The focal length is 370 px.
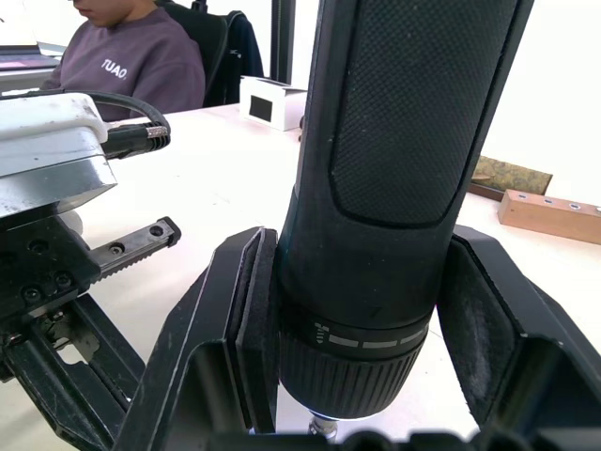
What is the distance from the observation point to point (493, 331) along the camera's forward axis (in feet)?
0.206

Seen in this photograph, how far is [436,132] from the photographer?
0.063 meters

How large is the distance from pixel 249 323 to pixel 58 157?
65 millimetres

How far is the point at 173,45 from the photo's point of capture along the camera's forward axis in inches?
32.92

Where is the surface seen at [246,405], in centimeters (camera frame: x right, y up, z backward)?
(-1.0, -3.2, -6.4)

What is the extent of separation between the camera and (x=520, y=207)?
1.467ft

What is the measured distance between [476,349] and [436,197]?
0.029 metres

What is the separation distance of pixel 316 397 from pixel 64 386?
3.03 inches

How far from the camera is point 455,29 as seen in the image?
0.057 metres

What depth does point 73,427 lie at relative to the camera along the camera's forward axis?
0.336ft

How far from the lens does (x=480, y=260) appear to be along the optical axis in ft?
0.235

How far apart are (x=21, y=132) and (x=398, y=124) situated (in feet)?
0.272

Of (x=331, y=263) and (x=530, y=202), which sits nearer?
(x=331, y=263)

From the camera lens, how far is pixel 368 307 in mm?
75

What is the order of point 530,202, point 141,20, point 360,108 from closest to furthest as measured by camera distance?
point 360,108, point 530,202, point 141,20

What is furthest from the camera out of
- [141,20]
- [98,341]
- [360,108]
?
[141,20]

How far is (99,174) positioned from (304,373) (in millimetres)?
72

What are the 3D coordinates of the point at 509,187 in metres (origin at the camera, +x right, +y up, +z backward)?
(0.293, 0.051, -0.510)

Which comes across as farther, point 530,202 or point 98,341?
point 530,202

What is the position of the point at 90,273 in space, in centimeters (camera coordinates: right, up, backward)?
(-7.3, -1.7, -12.5)

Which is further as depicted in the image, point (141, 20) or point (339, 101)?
point (141, 20)

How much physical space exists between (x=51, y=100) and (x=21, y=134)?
11 millimetres

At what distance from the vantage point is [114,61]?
2.752 ft
